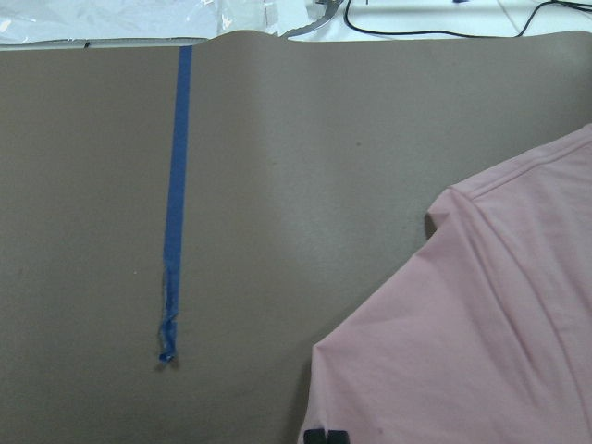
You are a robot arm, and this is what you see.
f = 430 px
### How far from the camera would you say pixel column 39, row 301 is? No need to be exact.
22cm

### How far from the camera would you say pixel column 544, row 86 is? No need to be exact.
34cm

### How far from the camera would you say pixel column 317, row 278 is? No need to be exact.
24cm

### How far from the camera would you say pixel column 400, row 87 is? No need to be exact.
33cm

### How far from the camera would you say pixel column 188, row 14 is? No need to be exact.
55cm

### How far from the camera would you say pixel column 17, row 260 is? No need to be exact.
24cm

